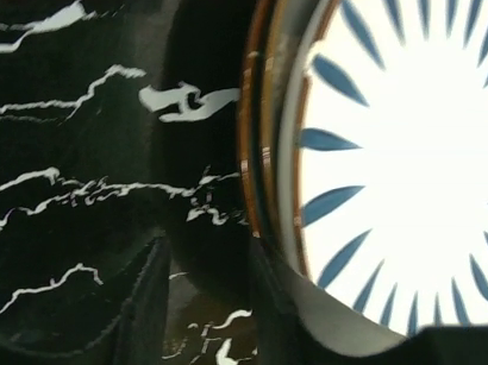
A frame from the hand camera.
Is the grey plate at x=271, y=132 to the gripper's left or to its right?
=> right
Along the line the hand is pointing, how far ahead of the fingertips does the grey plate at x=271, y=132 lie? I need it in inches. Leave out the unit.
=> 1.1
